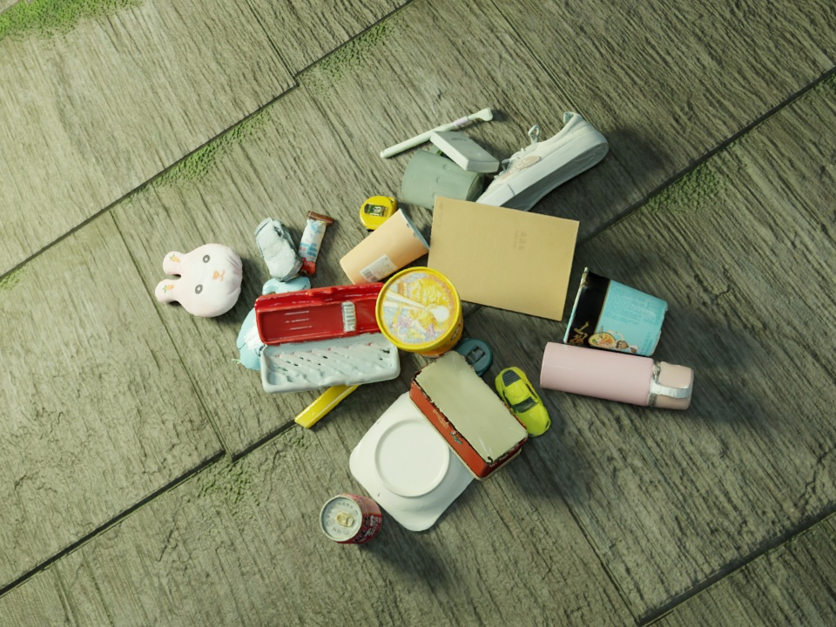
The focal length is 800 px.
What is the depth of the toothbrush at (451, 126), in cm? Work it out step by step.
Edge pixels: (379, 156), (493, 112)
Physical size parallel to the image plane: about 19.4 cm
Size in the image = sqrt((493 - 379)^2 + (156 - 112)^2) = 122 px
Depth = focal length * physical size / size in the image = 800 * 19.4 / 122 = 127.2 cm
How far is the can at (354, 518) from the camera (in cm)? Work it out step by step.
Edge pixels: (319, 518), (382, 518)
Physical size parallel to the image plane: about 8.7 cm
Size in the image = 382 - 319 = 63 px
Depth = focal length * physical size / size in the image = 800 * 8.7 / 63 = 110.5 cm
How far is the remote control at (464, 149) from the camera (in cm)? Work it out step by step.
Edge pixels: (438, 131), (492, 173)
Physical size parallel to the image plane: about 10.3 cm
Size in the image = sqrt((492 - 438)^2 + (173 - 131)^2) = 68 px
Depth = focal length * physical size / size in the image = 800 * 10.3 / 68 = 121.2 cm
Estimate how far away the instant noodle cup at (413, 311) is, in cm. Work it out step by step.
Edge pixels: (423, 266), (423, 355)
Physical size parallel to the image plane: about 12.7 cm
Size in the image = 355 - 266 = 89 px
Depth = focal length * physical size / size in the image = 800 * 12.7 / 89 = 114.2 cm
